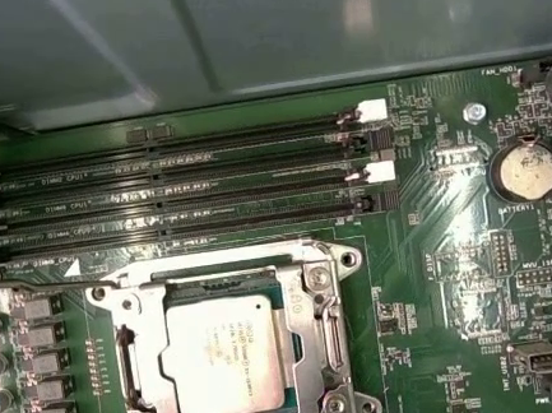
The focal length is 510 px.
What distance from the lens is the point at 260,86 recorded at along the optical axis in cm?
17.8

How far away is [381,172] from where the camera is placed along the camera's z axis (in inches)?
6.66

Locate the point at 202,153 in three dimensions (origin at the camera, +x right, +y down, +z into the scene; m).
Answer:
(-0.027, -0.019, 0.186)

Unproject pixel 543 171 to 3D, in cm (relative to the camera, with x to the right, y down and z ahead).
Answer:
(9.3, -1.2, 18.2)

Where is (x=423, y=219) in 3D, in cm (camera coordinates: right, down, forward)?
(5.4, 0.5, 18.7)

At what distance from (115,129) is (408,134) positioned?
0.353ft

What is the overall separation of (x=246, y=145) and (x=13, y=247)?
3.76 inches

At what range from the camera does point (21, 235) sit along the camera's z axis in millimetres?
183

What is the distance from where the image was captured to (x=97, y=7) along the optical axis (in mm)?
102

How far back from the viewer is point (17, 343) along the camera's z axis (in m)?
0.183

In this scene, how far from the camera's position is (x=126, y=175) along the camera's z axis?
185 millimetres

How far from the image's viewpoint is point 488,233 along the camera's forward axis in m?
0.187

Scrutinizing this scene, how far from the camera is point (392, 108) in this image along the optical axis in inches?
7.40

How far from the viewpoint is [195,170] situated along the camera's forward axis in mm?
186

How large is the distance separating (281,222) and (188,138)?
4.6 cm

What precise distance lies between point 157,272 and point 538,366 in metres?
0.137

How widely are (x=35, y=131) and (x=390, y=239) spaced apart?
139 mm

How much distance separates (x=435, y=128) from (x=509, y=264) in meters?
0.056
